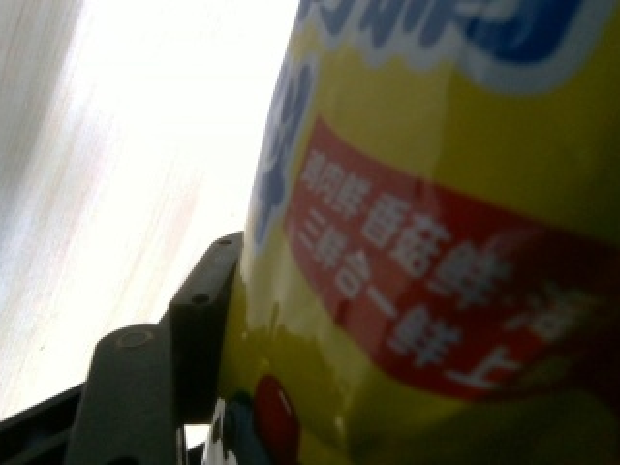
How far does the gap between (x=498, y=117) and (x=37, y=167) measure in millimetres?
174

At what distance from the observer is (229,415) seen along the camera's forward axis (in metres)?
0.079

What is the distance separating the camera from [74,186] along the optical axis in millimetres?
180

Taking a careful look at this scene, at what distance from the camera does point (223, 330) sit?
0.088 metres

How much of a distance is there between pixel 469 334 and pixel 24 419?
76 mm

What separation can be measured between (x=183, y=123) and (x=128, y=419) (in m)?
0.170

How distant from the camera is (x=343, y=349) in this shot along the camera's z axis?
58 mm

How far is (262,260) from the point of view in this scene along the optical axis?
7.2 cm

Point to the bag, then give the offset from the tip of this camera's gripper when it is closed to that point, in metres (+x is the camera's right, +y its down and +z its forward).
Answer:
(495, 241), offset (0.008, -0.005, -0.067)

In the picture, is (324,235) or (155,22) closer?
(324,235)

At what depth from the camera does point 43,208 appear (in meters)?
0.174

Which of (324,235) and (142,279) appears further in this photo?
(142,279)

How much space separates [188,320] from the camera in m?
0.087

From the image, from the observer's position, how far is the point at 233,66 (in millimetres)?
215

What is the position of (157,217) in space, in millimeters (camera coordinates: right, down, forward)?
(-80, -8, 225)

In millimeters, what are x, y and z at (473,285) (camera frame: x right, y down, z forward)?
(19, 6, 48)

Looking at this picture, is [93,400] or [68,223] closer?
[93,400]

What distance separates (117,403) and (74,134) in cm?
13.8
